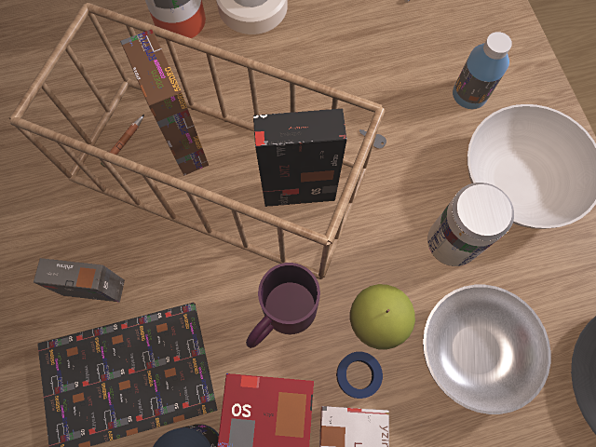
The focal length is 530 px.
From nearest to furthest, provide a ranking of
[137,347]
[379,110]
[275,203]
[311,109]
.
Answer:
[379,110] → [137,347] → [275,203] → [311,109]

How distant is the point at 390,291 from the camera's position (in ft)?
1.94

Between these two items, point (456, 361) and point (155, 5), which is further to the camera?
point (155, 5)

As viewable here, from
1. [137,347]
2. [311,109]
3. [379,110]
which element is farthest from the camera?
[311,109]

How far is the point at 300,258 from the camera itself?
0.67 metres

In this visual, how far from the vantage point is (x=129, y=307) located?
648 millimetres

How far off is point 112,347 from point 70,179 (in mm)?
230

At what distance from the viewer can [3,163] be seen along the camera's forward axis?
2.329ft

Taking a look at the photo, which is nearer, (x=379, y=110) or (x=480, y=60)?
(x=379, y=110)

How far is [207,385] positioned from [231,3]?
20.50 inches

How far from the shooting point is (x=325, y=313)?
0.65 m

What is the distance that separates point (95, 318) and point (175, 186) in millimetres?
228

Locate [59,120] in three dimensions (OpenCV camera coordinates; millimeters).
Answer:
(-331, -143, 731)

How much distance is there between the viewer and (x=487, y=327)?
0.64 meters

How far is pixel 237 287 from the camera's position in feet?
2.15

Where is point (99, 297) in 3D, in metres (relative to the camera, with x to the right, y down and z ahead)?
(-0.238, 0.089, 0.631)

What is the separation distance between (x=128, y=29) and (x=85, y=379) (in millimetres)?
407

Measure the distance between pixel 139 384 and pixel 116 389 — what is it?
0.03 meters

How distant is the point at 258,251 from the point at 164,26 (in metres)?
0.35

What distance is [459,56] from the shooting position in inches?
30.14

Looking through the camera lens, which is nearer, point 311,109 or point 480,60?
point 480,60

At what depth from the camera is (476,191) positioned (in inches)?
22.32

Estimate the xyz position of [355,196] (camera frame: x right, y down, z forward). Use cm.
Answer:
(7.4, -3.6, 68.5)
